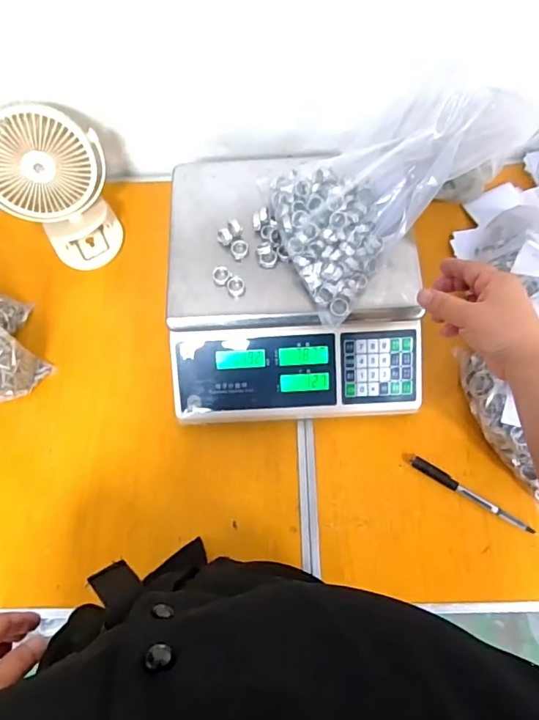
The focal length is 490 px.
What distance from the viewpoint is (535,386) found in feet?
1.190

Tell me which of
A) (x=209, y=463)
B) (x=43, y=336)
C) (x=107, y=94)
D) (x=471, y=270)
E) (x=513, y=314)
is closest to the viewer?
(x=513, y=314)

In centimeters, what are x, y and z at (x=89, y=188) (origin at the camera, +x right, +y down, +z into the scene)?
(-23.4, -22.4, 64.1)

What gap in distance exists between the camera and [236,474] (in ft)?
1.934

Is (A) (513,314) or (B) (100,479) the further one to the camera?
(B) (100,479)

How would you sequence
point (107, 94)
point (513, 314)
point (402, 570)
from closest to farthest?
point (513, 314)
point (402, 570)
point (107, 94)

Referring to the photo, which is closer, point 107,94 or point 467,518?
point 467,518

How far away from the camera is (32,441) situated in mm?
609

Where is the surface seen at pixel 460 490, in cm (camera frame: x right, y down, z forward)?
(22.0, 15.1, 56.9)

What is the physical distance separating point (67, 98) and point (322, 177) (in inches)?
16.58

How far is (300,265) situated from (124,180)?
0.381 metres

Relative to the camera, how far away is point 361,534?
0.560 m

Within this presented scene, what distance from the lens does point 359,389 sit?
0.576m

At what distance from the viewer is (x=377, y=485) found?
0.579 metres

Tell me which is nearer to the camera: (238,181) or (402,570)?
(402,570)

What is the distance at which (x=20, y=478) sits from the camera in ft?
1.936

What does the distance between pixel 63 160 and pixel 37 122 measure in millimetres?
48

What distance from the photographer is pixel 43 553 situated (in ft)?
1.847

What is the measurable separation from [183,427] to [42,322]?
254 millimetres

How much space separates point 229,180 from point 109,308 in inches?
9.52

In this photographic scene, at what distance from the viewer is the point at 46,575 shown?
55.4 cm

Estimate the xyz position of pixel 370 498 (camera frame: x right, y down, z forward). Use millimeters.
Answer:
(118, 162, 574)

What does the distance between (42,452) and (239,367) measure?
0.878ft
